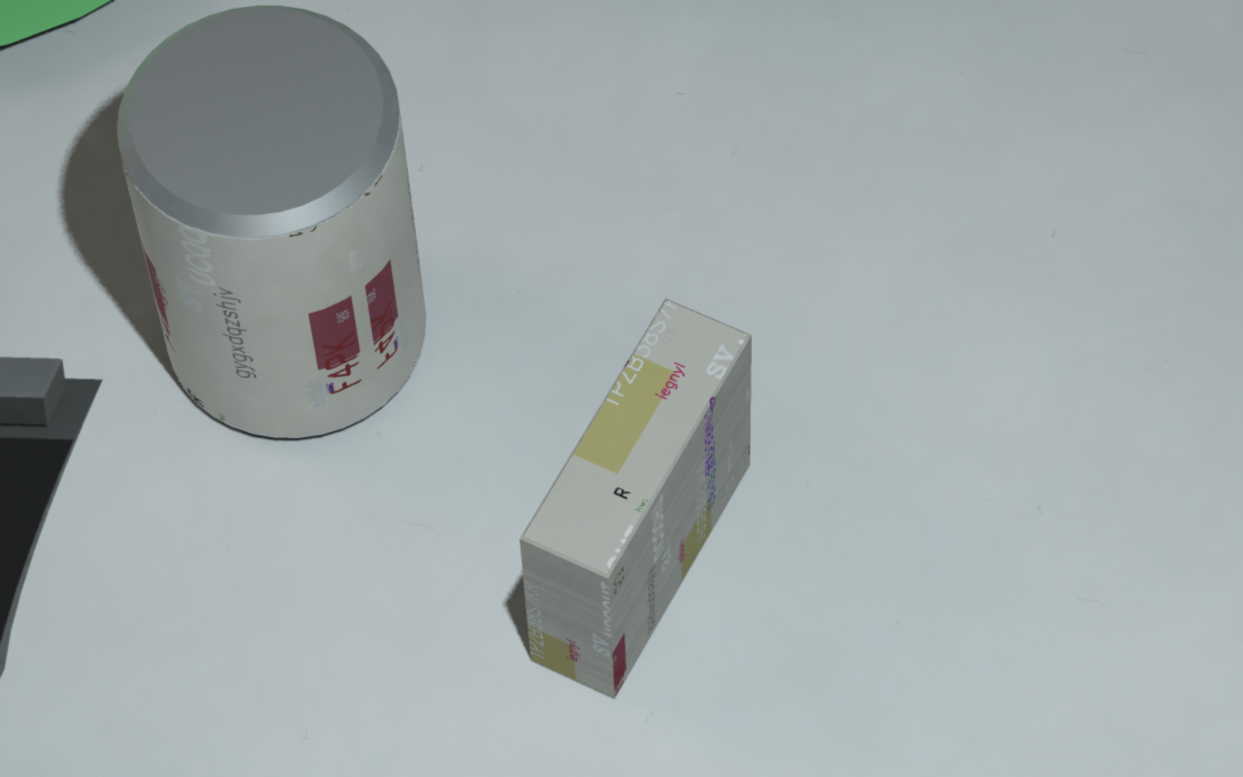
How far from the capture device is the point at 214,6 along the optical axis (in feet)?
3.71

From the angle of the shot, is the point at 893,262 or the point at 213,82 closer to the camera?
the point at 213,82

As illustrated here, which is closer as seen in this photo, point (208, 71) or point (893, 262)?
point (208, 71)

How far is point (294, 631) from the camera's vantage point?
1020mm

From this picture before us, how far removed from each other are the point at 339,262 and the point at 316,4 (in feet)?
0.56

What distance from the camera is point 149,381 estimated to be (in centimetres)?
106.3

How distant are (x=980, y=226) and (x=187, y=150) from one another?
24.4 centimetres

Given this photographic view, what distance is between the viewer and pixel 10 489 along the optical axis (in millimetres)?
605

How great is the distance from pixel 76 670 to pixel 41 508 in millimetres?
417

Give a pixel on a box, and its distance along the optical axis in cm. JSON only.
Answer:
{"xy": [638, 497], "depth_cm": 96.0}

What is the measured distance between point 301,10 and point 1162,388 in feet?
0.87

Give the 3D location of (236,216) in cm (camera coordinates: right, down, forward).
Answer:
(-9.9, -4.4, 95.9)

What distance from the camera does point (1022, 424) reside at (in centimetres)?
104.9

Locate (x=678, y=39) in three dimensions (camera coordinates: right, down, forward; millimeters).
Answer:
(17, -104, 1120)

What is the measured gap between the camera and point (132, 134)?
0.97 meters

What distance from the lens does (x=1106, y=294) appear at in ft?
3.51

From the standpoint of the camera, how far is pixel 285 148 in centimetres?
96.9
